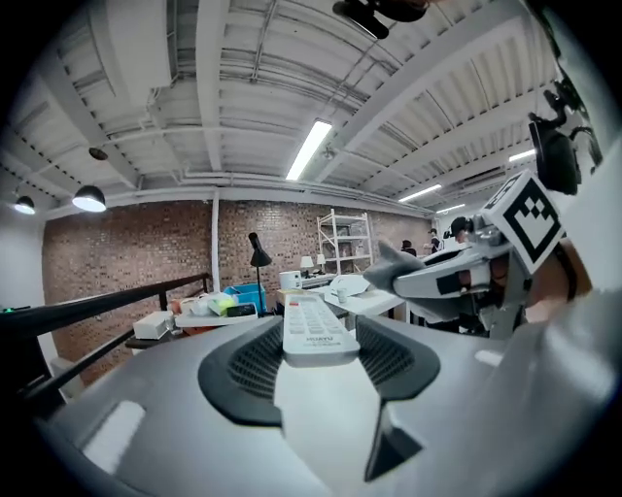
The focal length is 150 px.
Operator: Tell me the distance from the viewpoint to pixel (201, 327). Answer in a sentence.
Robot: Along the camera's viewing axis, pixel (201, 327) is 0.50 m out.
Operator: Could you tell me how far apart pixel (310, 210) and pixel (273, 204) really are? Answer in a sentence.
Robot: The actual distance between pixel (310, 210) and pixel (273, 204) is close to 0.83 m.
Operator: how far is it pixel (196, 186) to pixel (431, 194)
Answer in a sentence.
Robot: distance from pixel (196, 186) to pixel (431, 194) is roughly 6.33 m
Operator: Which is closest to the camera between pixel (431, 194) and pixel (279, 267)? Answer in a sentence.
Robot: Comparing how far pixel (431, 194) and pixel (279, 267) are from the camera, the nearer is pixel (279, 267).
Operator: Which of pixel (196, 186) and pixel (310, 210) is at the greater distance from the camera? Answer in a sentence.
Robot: Between pixel (310, 210) and pixel (196, 186), the one that lies farther from the camera is pixel (310, 210).
